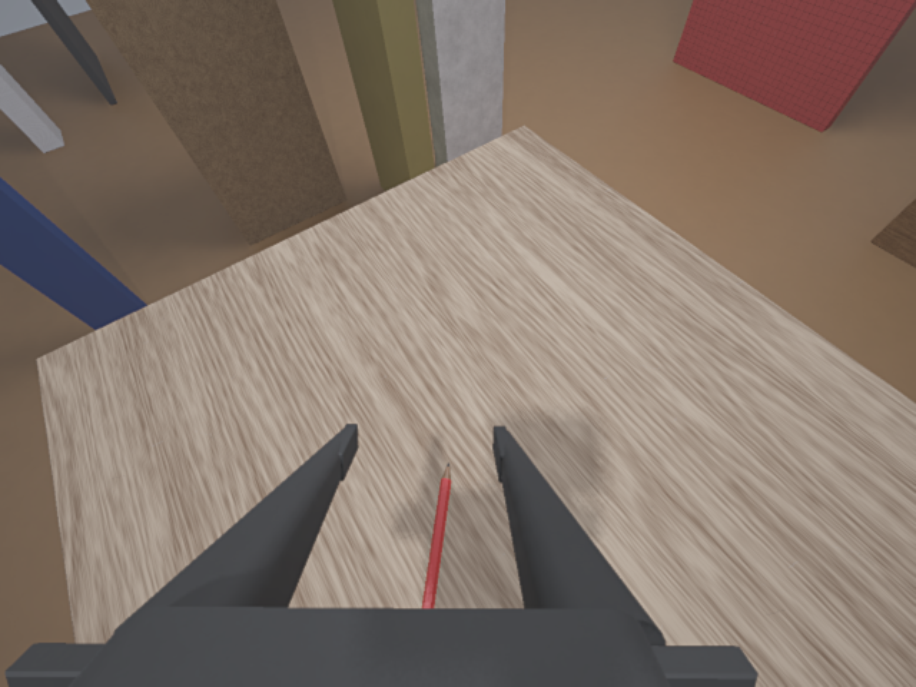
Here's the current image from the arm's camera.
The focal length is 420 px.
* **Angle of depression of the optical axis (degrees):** 58
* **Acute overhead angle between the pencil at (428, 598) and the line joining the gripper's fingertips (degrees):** 83
